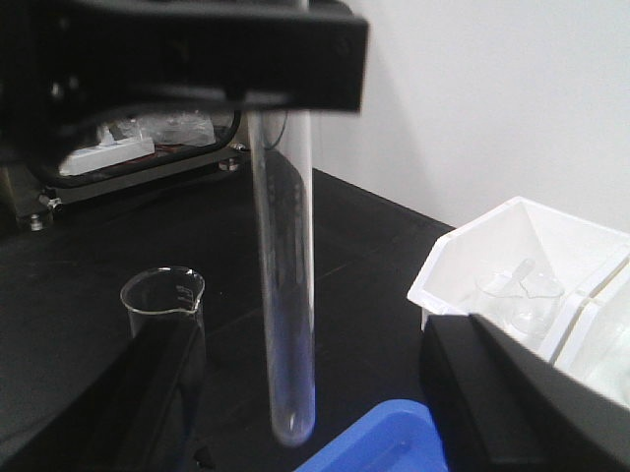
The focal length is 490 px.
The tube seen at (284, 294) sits 14 centimetres from the camera.
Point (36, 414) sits 48 centimetres from the camera.
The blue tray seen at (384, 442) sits 44 centimetres from the camera.
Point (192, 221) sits 86 centimetres from the camera.
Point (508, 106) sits 70 centimetres from the camera.
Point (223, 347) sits 57 centimetres from the camera.
